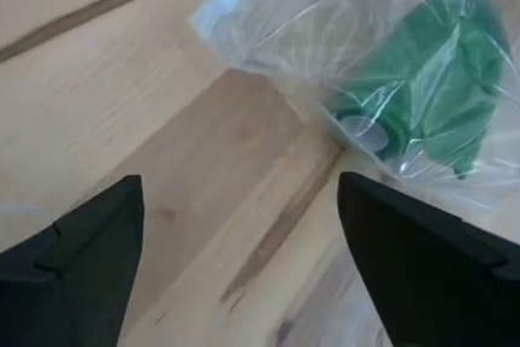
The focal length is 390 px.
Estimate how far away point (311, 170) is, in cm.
15.8
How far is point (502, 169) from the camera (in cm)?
24.7
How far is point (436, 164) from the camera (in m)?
0.162
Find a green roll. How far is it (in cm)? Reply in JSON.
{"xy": [418, 93], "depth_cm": 16.2}
